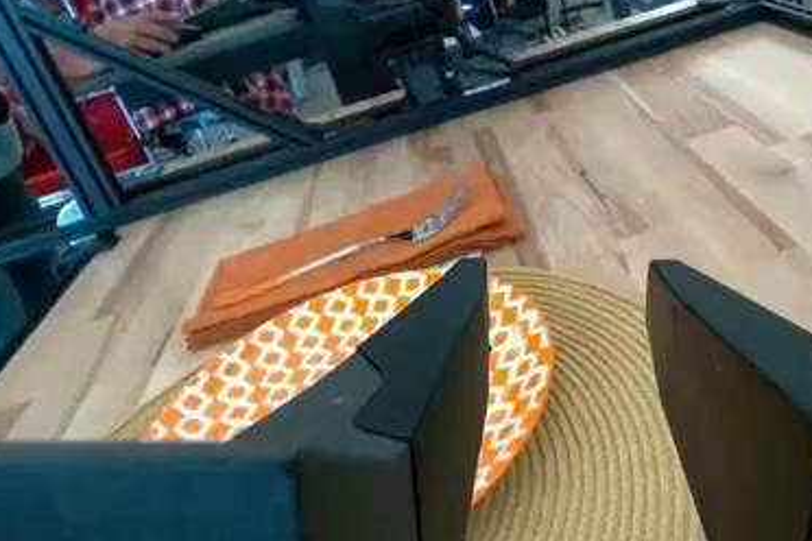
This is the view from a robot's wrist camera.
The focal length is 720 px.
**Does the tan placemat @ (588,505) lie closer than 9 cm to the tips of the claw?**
No.

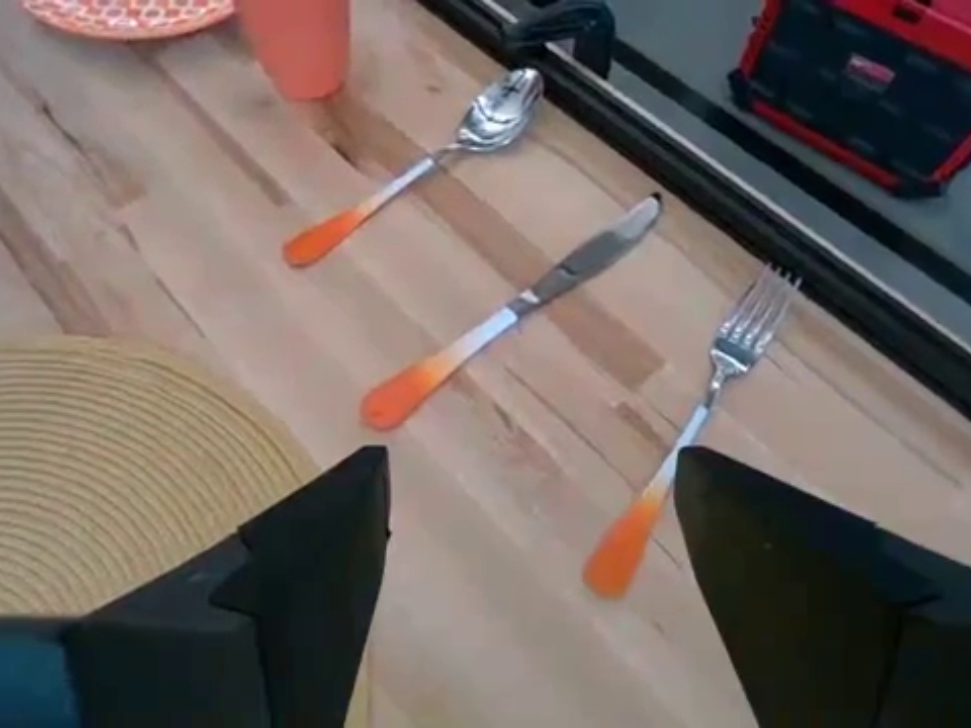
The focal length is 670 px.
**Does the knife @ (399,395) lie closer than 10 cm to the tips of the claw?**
No.

